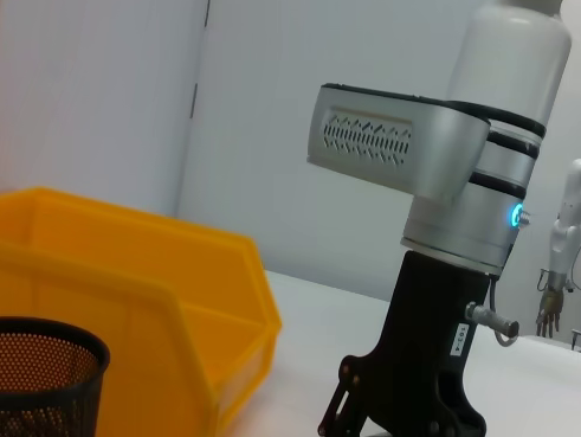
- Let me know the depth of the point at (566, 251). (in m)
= 2.422
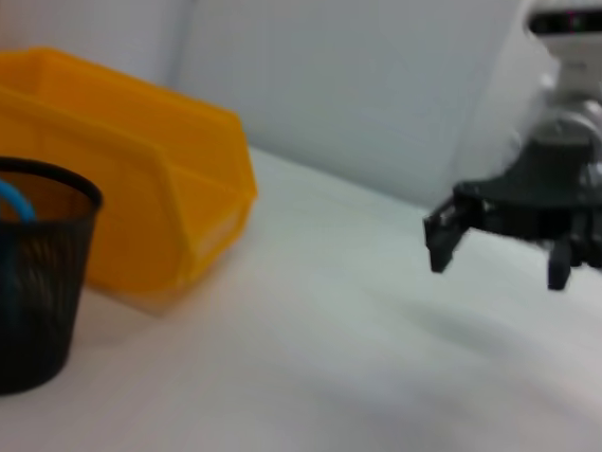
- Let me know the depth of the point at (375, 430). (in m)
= 0.406
